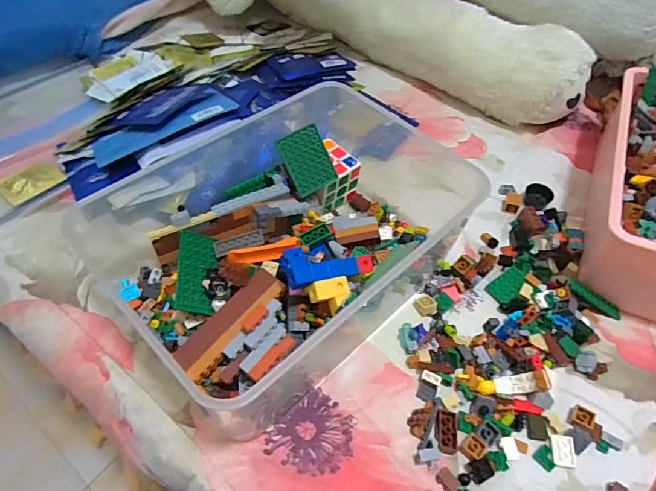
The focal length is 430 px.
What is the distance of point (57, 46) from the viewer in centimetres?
63.4

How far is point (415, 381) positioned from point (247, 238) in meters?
0.21

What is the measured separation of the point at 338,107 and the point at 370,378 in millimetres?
358

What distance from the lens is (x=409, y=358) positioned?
39.9cm

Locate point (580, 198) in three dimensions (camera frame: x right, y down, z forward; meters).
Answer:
(0.321, -0.059, 0.552)

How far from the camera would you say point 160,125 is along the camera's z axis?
498mm

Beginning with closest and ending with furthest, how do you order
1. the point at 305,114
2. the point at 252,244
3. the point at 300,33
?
the point at 252,244
the point at 305,114
the point at 300,33

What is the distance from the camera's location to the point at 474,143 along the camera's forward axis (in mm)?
591

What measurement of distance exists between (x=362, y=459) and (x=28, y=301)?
359mm

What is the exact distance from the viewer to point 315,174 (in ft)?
1.50

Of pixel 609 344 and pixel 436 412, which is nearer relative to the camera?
pixel 436 412

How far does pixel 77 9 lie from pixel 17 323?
18.82 inches

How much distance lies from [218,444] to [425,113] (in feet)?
1.70

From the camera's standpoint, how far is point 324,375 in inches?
15.34

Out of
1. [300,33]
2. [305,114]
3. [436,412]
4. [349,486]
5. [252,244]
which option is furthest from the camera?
[300,33]

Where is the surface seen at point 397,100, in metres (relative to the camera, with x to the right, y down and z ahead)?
(0.104, -0.218, 0.651)

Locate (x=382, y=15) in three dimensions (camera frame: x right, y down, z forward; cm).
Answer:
(7.8, -33.2, 62.9)

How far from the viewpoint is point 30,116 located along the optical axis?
59.2 centimetres

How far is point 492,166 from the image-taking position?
0.57m

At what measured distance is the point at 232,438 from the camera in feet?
1.15

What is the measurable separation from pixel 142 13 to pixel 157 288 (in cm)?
49.6

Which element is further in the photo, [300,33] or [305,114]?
[300,33]

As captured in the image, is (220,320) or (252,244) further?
(252,244)
